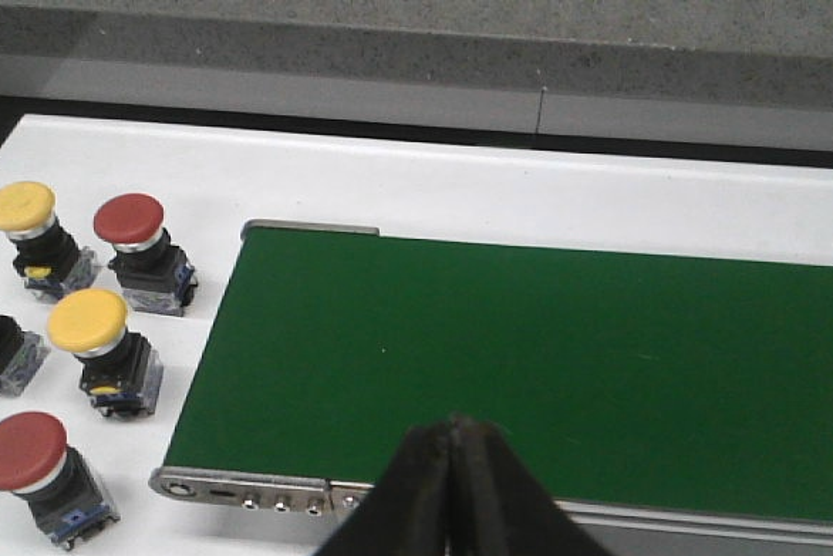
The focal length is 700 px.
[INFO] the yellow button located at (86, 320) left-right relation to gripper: left
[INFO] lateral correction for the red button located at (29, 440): left 18.2 cm
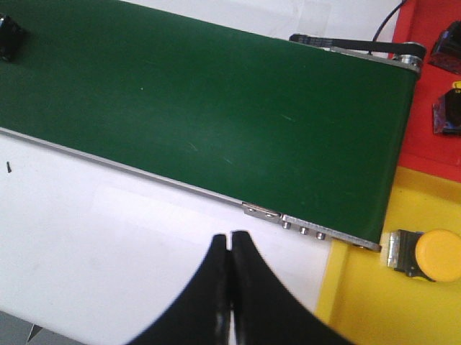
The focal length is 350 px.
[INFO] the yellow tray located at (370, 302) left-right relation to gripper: right
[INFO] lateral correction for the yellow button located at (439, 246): right 15.0 cm
